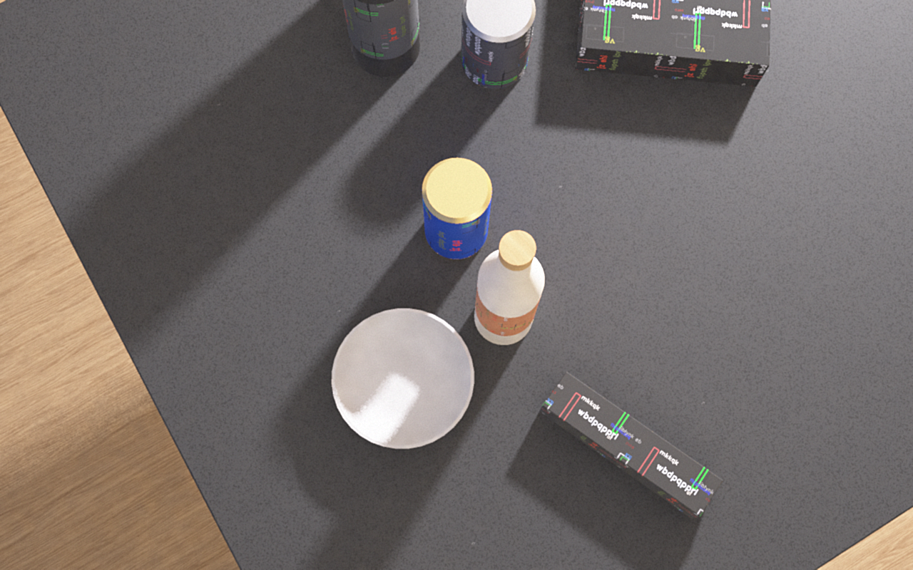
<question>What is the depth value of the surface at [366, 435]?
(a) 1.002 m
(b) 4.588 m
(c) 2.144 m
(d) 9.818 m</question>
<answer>(a) 1.002 m</answer>
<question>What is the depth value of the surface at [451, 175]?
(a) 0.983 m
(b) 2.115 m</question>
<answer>(a) 0.983 m</answer>
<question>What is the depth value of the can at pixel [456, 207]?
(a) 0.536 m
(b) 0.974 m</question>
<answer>(b) 0.974 m</answer>
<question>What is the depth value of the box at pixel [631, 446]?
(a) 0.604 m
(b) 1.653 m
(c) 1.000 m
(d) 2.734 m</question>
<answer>(c) 1.000 m</answer>
